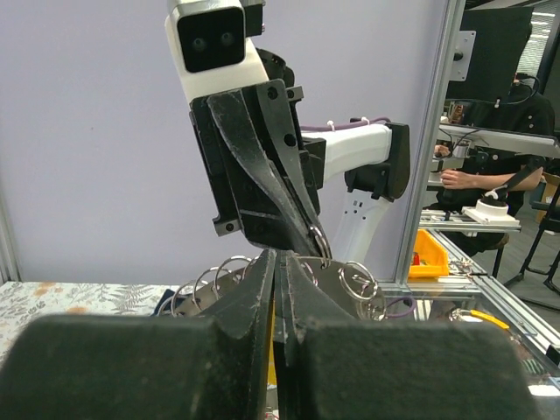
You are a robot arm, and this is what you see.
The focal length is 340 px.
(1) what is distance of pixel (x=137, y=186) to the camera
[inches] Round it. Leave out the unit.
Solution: 32
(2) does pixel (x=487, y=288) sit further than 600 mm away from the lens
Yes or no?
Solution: yes
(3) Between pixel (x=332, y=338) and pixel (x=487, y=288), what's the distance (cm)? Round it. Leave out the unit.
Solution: 107
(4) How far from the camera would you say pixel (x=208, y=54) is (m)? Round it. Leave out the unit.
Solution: 0.21
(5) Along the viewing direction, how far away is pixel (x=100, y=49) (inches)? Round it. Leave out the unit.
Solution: 28
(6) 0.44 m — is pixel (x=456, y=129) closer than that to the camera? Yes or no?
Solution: no
